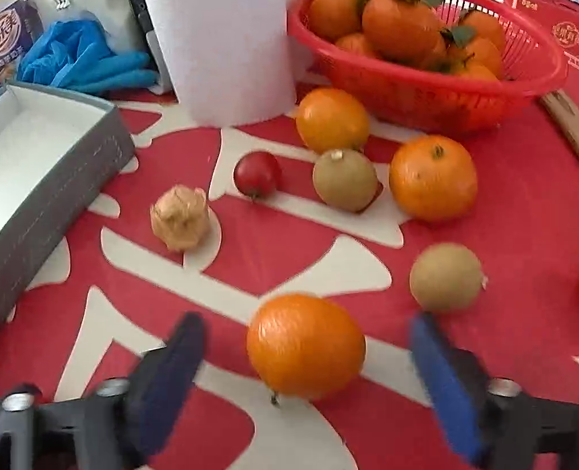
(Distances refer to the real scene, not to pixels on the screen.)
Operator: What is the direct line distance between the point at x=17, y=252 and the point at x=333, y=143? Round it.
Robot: roughly 15 cm
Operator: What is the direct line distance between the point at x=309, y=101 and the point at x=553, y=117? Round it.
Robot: roughly 16 cm
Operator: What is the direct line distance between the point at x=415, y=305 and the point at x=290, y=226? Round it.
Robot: roughly 6 cm
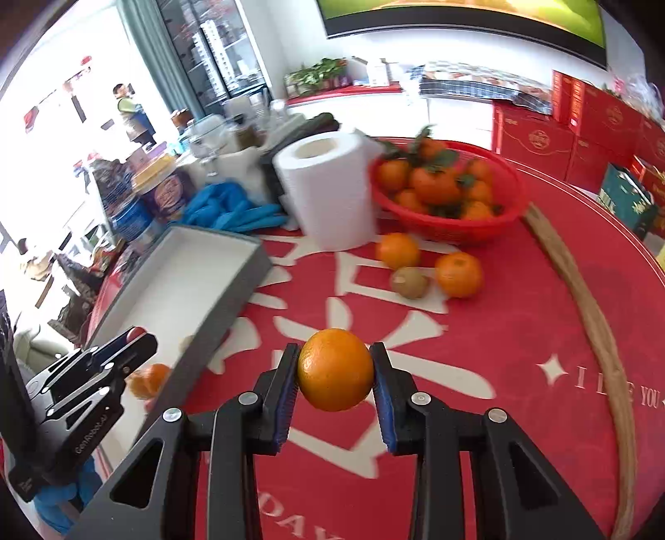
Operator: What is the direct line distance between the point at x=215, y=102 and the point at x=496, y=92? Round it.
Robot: roughly 202 cm
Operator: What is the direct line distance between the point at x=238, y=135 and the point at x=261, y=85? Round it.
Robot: roughly 179 cm
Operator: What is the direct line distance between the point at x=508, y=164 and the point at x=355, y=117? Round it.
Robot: roughly 145 cm
